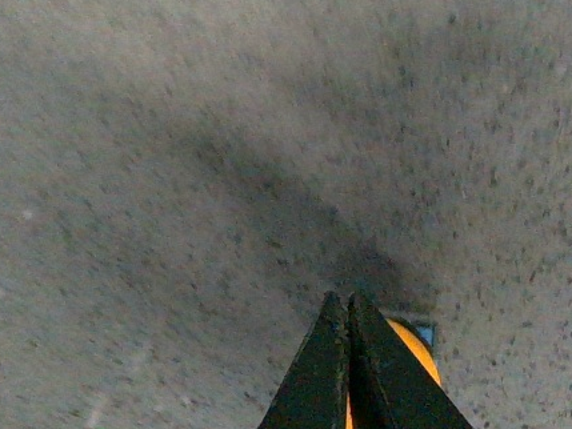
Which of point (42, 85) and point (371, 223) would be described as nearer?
point (371, 223)

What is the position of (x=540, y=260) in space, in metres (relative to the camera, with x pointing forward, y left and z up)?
(0.206, -0.100, -0.018)

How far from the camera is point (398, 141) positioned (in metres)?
0.227

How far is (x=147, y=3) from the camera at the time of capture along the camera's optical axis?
0.269m

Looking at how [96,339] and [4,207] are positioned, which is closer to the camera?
[96,339]

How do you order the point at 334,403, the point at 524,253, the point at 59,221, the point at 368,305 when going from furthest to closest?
the point at 59,221
the point at 524,253
the point at 368,305
the point at 334,403

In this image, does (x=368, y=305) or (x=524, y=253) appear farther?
(x=524, y=253)

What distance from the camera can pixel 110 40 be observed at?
0.272 m

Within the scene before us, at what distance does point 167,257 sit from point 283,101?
90mm

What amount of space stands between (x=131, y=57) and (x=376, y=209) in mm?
146

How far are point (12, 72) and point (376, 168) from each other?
0.202m

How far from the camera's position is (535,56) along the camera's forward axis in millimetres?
216

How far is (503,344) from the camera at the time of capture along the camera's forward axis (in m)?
0.206

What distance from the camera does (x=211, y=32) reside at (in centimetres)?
25.8

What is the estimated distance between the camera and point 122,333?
0.249m

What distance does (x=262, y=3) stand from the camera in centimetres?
25.3

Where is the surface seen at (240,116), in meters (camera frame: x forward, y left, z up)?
(0.248, 0.021, 0.046)

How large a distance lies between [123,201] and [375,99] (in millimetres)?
129

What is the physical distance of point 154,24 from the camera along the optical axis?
0.267 metres

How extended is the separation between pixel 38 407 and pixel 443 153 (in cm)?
21.9

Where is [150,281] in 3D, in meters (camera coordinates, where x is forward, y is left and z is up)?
(0.249, 0.063, -0.031)

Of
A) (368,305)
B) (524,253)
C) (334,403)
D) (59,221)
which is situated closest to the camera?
(334,403)

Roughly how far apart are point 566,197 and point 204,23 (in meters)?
0.183
